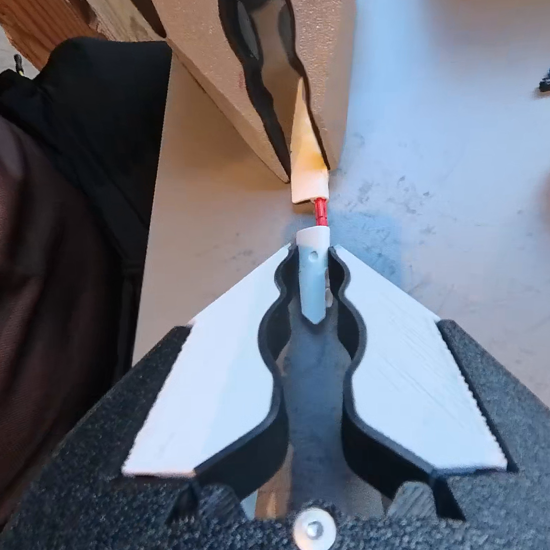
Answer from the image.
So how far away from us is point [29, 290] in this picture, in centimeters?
21.7cm
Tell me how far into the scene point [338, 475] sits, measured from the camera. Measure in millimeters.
131mm
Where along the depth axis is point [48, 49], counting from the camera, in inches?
30.4in
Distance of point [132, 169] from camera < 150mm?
No
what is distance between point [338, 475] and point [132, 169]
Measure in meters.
0.266m
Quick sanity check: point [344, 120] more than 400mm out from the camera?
No
